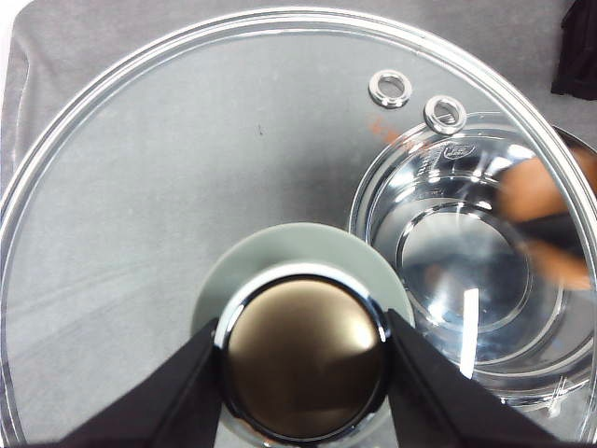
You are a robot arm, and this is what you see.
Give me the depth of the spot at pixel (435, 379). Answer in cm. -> Looks like 8.6 cm.
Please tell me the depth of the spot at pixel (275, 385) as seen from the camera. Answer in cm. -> 10.3 cm from the camera.
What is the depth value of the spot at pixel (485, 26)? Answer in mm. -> 594 mm.
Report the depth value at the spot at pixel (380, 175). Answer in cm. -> Its depth is about 37.4 cm.
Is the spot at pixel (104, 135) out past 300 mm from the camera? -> yes
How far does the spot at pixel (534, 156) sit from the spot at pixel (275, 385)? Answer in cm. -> About 14.2 cm.
